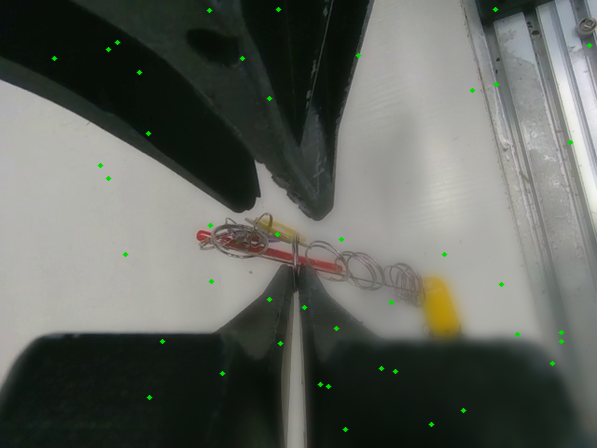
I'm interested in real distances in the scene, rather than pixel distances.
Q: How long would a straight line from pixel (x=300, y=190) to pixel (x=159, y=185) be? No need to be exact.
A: 13 inches
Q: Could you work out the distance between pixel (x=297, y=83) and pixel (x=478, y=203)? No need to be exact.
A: 10 inches
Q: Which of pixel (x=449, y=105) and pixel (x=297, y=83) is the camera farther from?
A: Pixel (x=449, y=105)
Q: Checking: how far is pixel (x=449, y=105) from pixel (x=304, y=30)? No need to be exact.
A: 10 inches
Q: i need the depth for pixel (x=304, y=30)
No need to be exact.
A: 3 inches
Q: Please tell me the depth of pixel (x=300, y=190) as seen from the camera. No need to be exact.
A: 4 inches
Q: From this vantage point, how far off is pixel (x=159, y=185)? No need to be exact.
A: 16 inches
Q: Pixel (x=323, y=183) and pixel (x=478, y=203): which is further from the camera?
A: Pixel (x=478, y=203)
